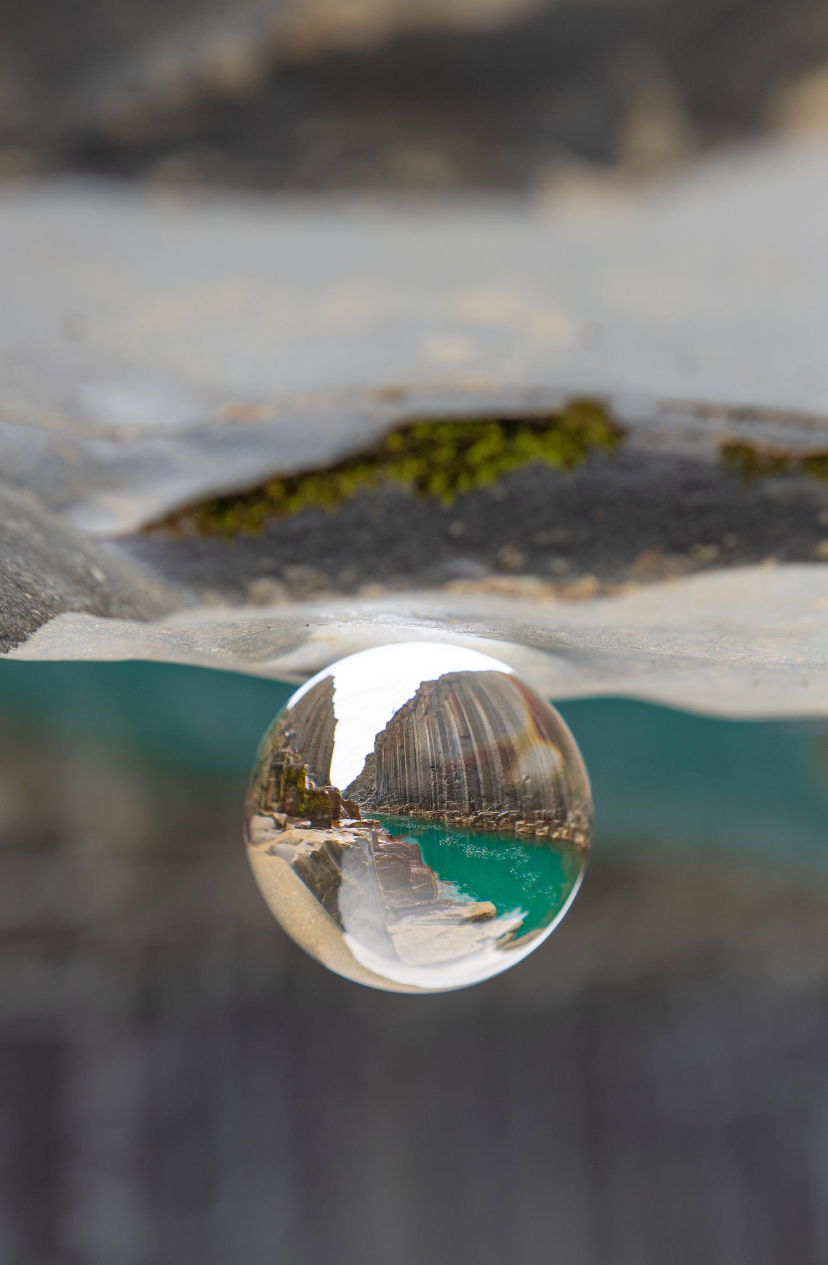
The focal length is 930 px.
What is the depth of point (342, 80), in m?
0.148
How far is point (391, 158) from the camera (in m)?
0.158
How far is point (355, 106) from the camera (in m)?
0.151
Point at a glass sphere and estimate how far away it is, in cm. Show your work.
Pixel: (419, 816)
Edges: (403, 644), (431, 990)
Size in the image = sqrt((431 - 403)^2 + (990 - 644)^2) = 347 px
Actual size: about 8.0 cm
Distance = focal length * actual size / size in the image = 930 * 8.0 / 347 = 21.4 cm
